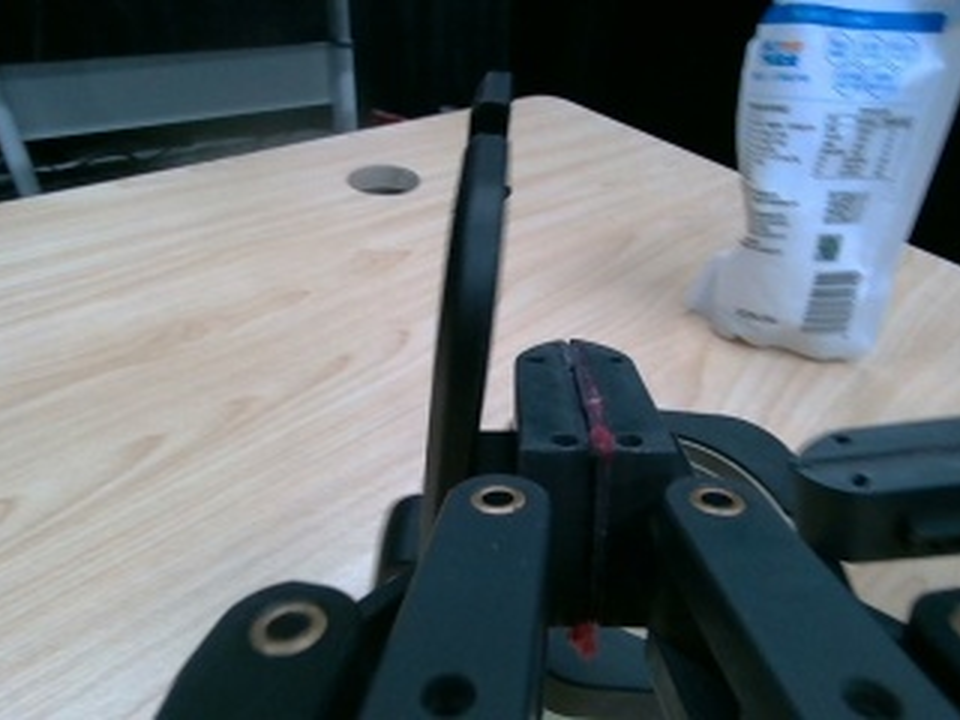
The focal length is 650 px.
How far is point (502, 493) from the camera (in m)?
0.07
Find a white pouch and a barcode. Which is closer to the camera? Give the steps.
White pouch: pixel (856, 67), depth: about 26.0 cm
Barcode: pixel (832, 295), depth: about 31.0 cm
Depths: 26.0 < 31.0
Answer: white pouch
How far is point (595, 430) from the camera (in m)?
0.08
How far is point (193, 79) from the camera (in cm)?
143.5
